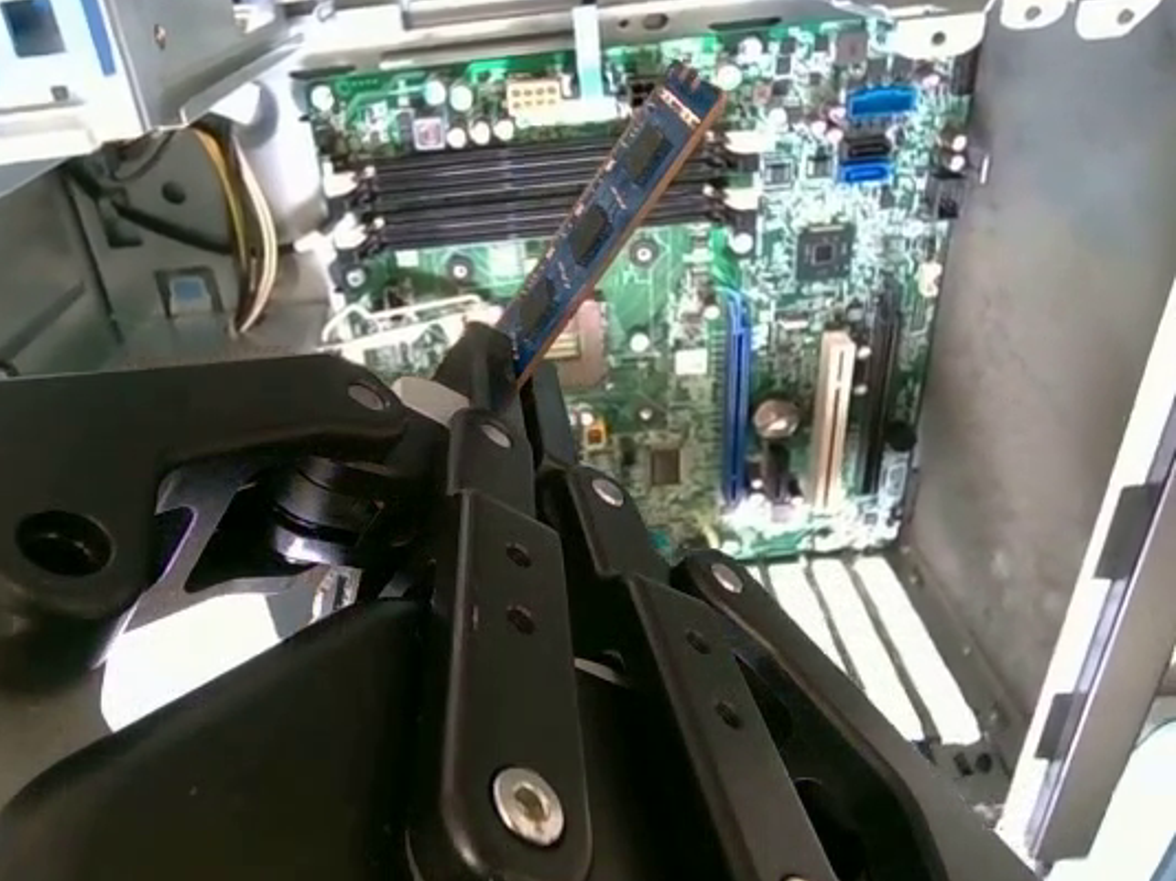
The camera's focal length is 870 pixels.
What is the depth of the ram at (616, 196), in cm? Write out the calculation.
Physical span ~ 5.3 cm
Edges: (511, 339), (702, 80)
Span in the image = sqrt((702 - 511)**2 + (339 - 80)**2) = 322 px
Depth = focal length * physical span / span in the image = 870 * 5.3 / 322 = 14.3 cm
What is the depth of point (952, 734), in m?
0.332
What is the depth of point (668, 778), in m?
0.076
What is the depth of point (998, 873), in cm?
8.1
